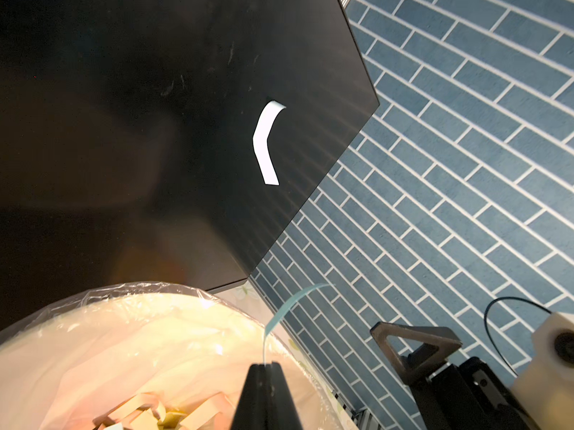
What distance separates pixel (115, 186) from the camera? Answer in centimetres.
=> 15.5 cm
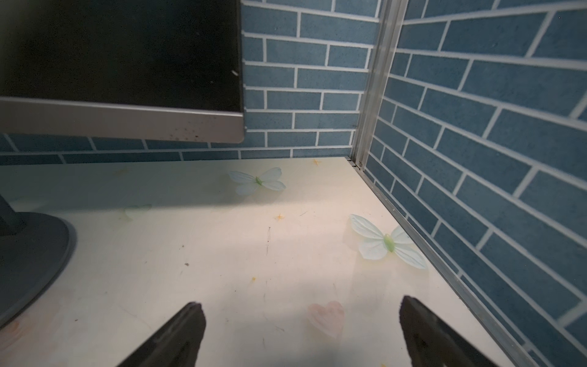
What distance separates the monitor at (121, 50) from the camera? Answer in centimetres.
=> 10.0 cm
